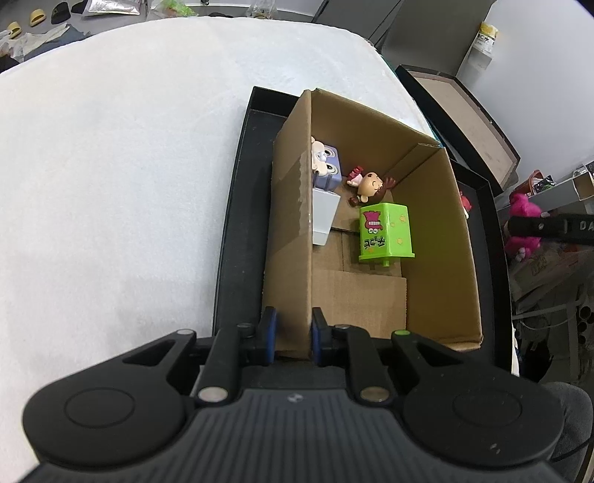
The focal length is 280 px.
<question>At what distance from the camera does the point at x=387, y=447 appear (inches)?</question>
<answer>1.7 in</answer>
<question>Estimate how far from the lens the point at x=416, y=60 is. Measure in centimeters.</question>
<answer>59.8 cm</answer>
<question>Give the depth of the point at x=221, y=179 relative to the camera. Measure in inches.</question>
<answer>10.1 in</answer>
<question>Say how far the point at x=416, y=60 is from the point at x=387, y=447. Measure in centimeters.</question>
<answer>86.5 cm</answer>
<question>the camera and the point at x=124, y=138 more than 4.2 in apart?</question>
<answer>yes</answer>
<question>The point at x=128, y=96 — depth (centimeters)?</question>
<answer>24.5 cm</answer>
